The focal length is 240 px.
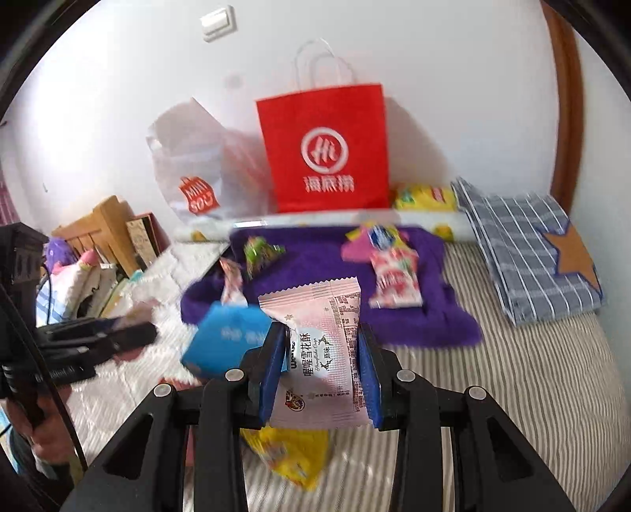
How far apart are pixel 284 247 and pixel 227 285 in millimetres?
131

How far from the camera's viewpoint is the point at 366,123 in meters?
0.344

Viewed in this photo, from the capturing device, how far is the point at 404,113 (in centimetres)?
40.6

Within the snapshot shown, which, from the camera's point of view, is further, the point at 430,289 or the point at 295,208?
the point at 295,208

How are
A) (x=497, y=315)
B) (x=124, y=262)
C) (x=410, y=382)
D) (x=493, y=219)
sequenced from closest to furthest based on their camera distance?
1. (x=410, y=382)
2. (x=497, y=315)
3. (x=493, y=219)
4. (x=124, y=262)

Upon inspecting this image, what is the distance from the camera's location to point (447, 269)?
340mm

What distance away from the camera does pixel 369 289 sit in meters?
0.322

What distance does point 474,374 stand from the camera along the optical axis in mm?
201

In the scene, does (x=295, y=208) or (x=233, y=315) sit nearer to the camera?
(x=233, y=315)

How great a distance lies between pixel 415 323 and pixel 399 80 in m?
0.455

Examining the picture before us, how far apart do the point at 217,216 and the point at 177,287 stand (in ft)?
0.592

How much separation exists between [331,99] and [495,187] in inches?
16.60

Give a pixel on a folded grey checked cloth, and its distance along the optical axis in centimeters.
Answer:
(524, 252), 28.9 centimeters

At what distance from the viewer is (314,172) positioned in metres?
0.428

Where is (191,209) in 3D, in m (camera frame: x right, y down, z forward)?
(-0.293, -0.134, 0.487)

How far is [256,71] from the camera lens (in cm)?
38.9

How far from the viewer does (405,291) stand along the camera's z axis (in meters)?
0.275

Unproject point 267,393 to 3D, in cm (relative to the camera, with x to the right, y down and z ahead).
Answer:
(-1.8, 4.3, 7.5)
